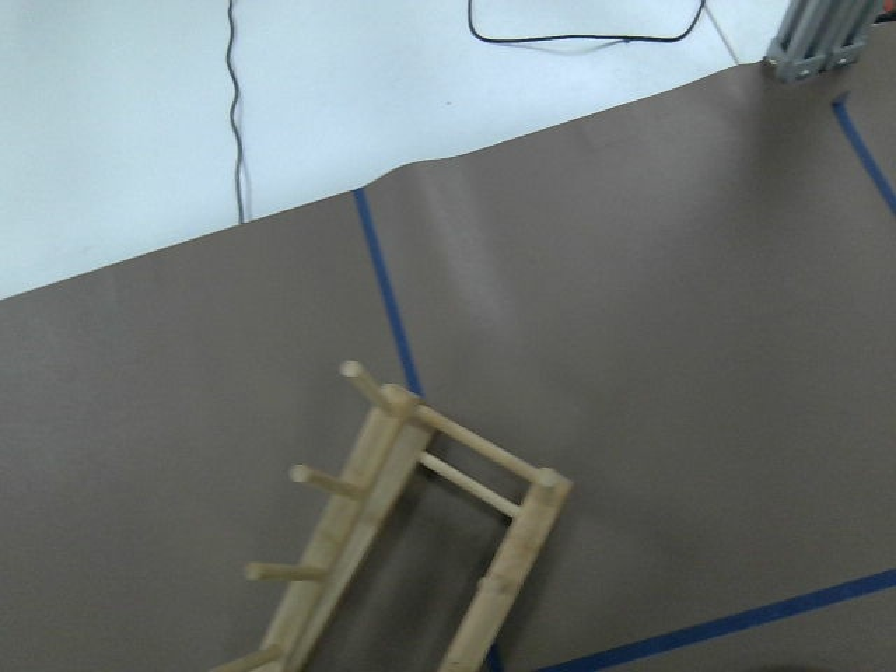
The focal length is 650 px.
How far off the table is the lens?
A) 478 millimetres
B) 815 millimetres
A) 478 millimetres
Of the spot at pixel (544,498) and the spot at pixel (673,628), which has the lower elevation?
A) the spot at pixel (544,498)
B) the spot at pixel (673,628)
B) the spot at pixel (673,628)
